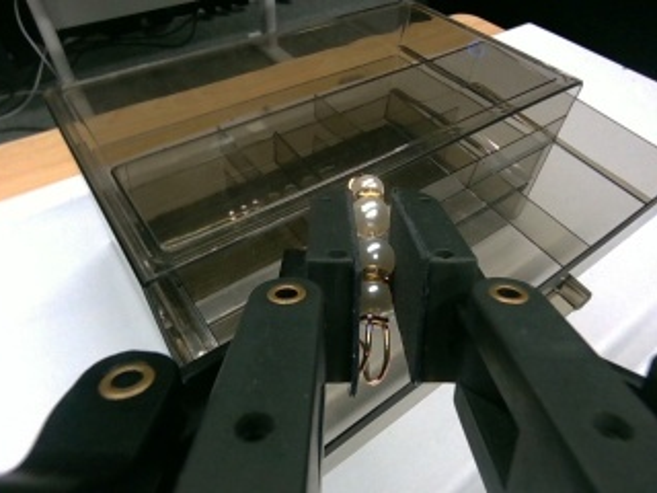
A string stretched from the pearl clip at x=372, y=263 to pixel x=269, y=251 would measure 6.9 centimetres.
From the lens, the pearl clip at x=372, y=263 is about 10.1 centimetres away.
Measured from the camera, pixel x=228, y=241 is 14.9 centimetres away.
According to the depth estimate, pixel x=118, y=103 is 22.2 centimetres from the camera.
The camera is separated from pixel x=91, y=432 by 5.4 centimetres.
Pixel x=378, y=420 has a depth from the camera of 11.9 centimetres.
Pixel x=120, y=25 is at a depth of 184.9 centimetres.
